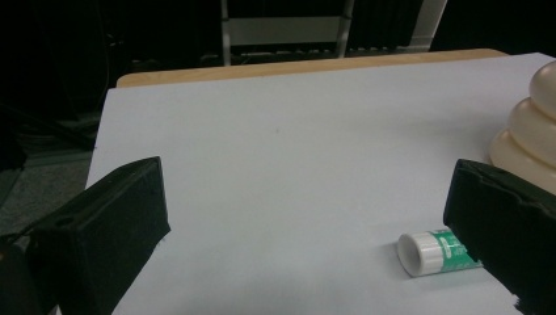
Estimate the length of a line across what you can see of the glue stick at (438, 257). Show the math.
Physical size ≈ 2.5 cm
Edge pixels: (435, 231), (441, 272)
Apparent size = √((441 − 435)² + (272 − 231)²) = 41 px
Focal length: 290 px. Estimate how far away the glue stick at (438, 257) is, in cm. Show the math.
Depth = focal length × physical size / apparent size = 290 × 2.5 / 41 = 17.7 cm
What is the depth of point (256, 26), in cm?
164.2
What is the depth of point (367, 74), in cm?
44.4
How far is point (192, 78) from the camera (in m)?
0.436
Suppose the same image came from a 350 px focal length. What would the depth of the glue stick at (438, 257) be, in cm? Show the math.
Depth = focal length × physical size / apparent size = 350 × 2.5 / 41 = 21.3 cm
